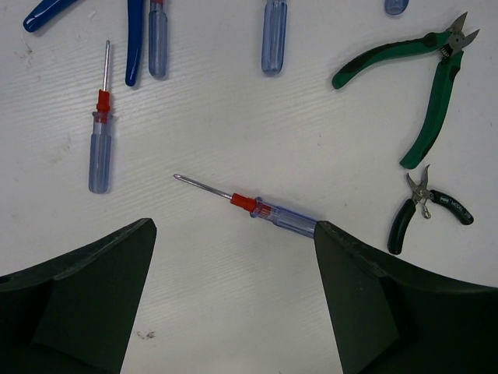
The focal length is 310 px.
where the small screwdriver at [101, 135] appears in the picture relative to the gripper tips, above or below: above
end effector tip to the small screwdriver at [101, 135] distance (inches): 7
